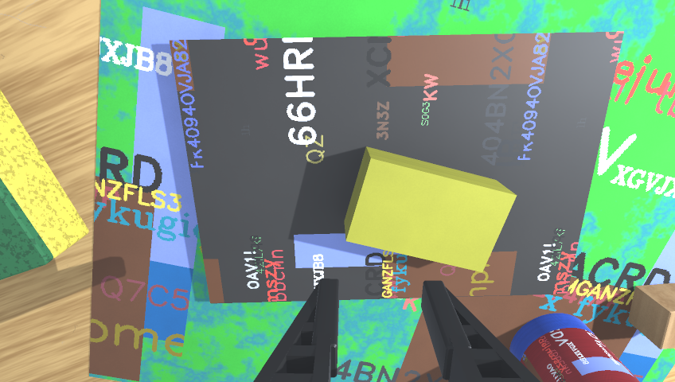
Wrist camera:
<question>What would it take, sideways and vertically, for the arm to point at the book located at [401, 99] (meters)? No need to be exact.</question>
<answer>Right: 0.02 meters, up: 0.05 meters.</answer>
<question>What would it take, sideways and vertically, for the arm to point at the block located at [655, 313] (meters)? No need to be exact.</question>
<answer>Right: 0.18 meters, down: 0.08 meters.</answer>
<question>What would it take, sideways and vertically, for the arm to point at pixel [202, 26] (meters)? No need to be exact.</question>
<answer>Left: 0.09 meters, up: 0.09 meters.</answer>
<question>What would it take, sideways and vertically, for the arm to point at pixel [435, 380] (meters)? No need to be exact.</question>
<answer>Right: 0.05 meters, down: 0.15 meters.</answer>
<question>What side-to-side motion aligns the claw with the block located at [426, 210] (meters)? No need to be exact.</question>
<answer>Right: 0.03 meters.</answer>
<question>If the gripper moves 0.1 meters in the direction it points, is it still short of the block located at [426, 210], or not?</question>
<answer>No.</answer>
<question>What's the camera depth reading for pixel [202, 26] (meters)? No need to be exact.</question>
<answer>0.20 meters.</answer>
